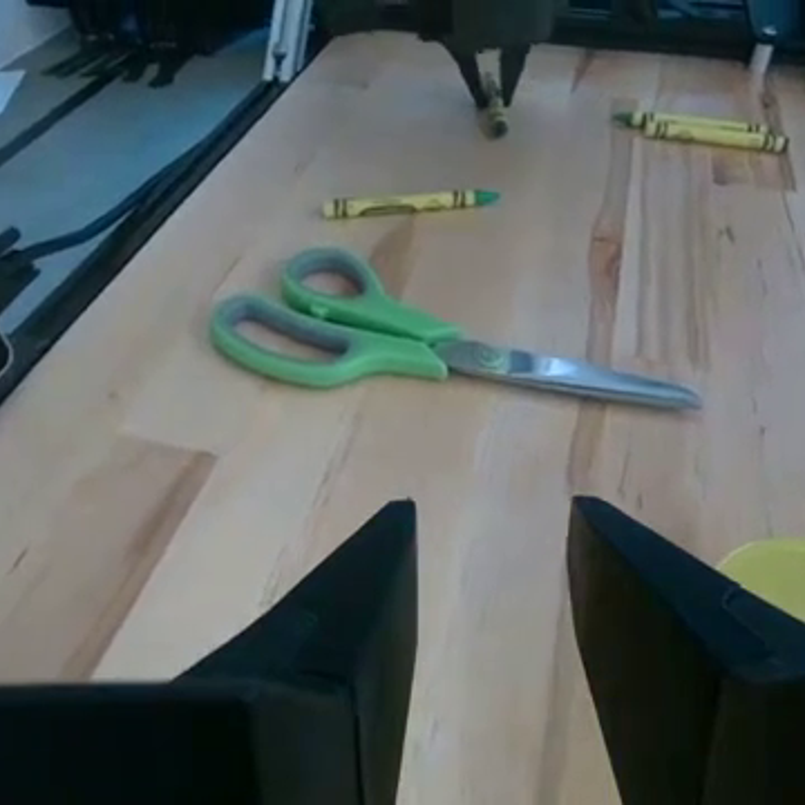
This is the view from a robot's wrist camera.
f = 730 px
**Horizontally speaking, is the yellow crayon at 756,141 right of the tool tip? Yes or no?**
Yes.

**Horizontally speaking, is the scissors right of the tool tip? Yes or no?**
No.

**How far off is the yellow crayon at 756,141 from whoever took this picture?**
0.416 m.

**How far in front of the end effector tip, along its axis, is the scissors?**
0.185 m.

